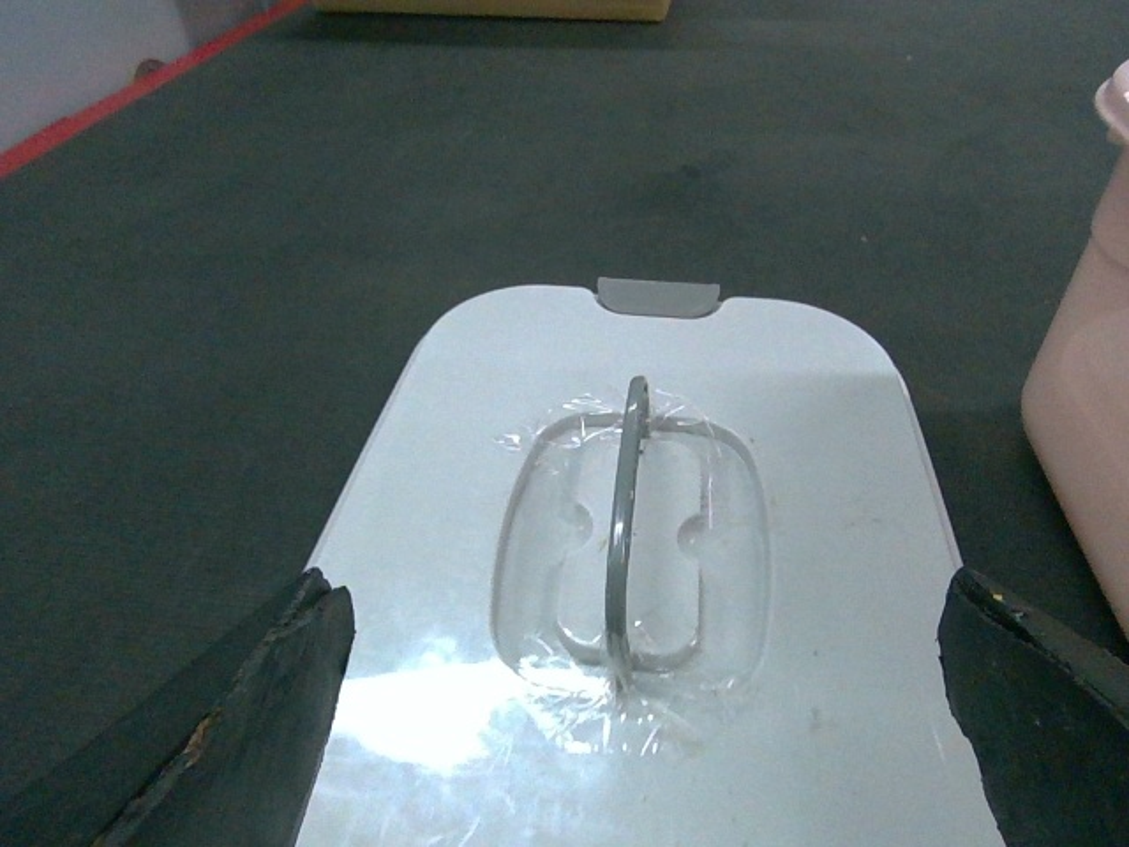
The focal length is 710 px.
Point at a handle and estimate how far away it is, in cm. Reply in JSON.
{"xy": [621, 519], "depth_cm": 22.1}
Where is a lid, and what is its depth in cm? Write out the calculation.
Location: (828, 532)
Opposite edges: (316, 566), (958, 566)
Apparent size = 958 - 316 = 642 px
Actual size ≈ 21.6 cm
Distance from the camera = focal length * actual size / apparent size = 710 * 21.6 / 642 = 23.9 cm
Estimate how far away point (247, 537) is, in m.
0.30
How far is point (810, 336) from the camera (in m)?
0.33
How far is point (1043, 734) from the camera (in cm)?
8.0
